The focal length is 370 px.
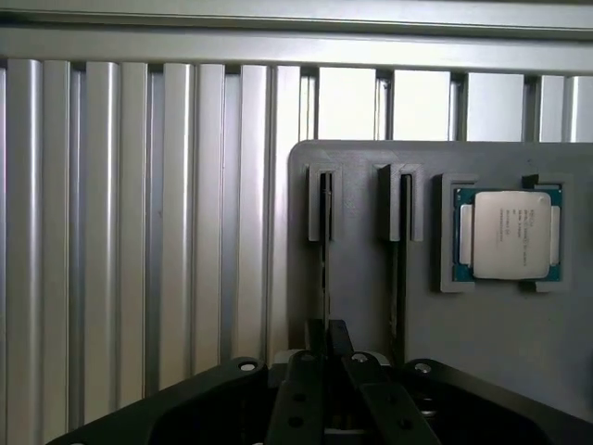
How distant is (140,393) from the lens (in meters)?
0.19

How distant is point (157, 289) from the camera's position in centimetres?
19.3

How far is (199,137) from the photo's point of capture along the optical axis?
19.1cm

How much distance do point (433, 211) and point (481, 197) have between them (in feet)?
0.07

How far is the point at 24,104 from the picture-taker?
0.19 meters

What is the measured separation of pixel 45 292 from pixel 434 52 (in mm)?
241

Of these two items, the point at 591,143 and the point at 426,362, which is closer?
the point at 426,362

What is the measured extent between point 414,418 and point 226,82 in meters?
0.18

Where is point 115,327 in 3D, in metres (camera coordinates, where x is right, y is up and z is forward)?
(-0.095, -0.053, 0.191)

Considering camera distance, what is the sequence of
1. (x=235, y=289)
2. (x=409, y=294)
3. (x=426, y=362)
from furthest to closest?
(x=235, y=289) → (x=409, y=294) → (x=426, y=362)

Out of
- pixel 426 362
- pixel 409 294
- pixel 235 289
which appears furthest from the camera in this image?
pixel 235 289

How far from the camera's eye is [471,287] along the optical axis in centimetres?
17.3

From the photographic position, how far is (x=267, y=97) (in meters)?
0.19

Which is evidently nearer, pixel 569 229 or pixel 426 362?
pixel 426 362

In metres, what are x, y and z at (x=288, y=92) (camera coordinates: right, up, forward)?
(-0.004, 0.070, 0.191)

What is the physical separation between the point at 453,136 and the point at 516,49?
0.06 meters

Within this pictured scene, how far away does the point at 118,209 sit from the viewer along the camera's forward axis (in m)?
0.19

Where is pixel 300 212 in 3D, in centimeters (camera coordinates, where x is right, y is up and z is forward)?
(0.3, 0.7, 18.6)

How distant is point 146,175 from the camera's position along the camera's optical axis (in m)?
0.19

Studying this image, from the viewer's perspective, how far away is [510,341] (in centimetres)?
18.6

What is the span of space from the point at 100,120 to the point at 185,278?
9.4 centimetres

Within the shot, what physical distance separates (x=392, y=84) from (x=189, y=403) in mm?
177
